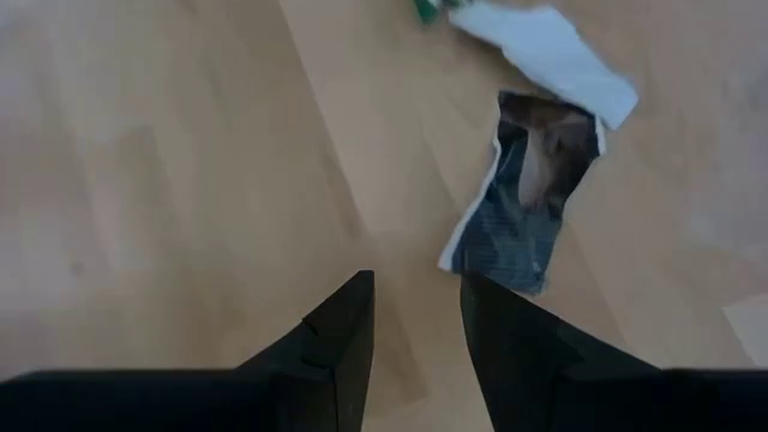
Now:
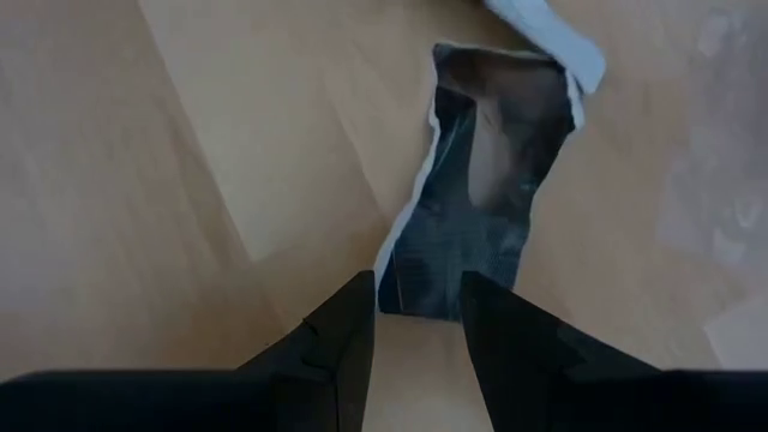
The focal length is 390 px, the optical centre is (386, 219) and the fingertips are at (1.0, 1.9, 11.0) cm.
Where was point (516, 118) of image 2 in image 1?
[557, 144]
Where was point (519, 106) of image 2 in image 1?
[559, 136]
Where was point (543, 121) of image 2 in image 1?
[576, 149]
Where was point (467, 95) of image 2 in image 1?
[521, 126]
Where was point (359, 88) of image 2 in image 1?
[443, 119]
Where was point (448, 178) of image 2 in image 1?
[504, 184]
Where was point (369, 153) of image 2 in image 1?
[448, 163]
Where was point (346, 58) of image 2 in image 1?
[435, 99]
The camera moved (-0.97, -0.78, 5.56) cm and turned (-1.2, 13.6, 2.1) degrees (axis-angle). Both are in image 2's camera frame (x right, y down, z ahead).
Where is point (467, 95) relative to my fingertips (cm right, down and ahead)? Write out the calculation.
Match in image 1: (521, 126)
Lens distortion: small
With the camera's turn undone = (521, 126) rotated by (1.2, -13.6, -2.1) degrees = (421, 119)
Disparity in x = 421 - 467 = -46 px
Pixels from centre = 421 - 386 = 35 px
Depth = (focal length * move right - pixels from centre * move ahead) / disparity = (390 * (-0.97) - 35 * 5.56) / (-46) = (-378.3 - 194.6) / (-46) = -572.9 / (-46) = 12.5 cm
Right of the camera = (x - centre x) * depth / focal length = (467 - 386) * 12.5 / 390 = 2.6 cm
Down from the camera = (y - centre y) * depth / focal length = (95 - 219) * 12.5 / 390 = -4.0 cm
Offset = (right, down, depth) - fingertips = (2.6, -4.0, 12.5) - (1.0, 1.9, 11.0) = (1.6, -5.9, 1.5) cm
Between the fingers? no
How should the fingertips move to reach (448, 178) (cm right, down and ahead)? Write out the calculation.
Match in image 1: (504, 184)
Lens distortion: small
With the camera's turn undone = (504, 184) rotated by (1.2, -13.6, -2.1) degrees = (407, 175)
Disparity in x = 407 - 448 = -41 px
Pixels from centre = 407 - 386 = 21 px
Depth = (focal length * move right - pixels from centre * move ahead) / disparity = (390 * (-0.97) - 21 * 5.56) / (-41) = (-378.3 - 116.76) / (-41) = -495.06 / (-41) = 12.1 cm
Right of the camera = (x - centre x) * depth / focal length = (448 - 386) * 12.1 / 390 = 1.9 cm
Down from the camera = (y - centre y) * depth / focal length = (178 - 219) * 12.1 / 390 = -1.3 cm
Offset = (right, down, depth) - fingertips = (1.9, -1.3, 12.1) - (1.0, 1.9, 11.0) = (0.9, -3.2, 1.1) cm
Between the fingers? no
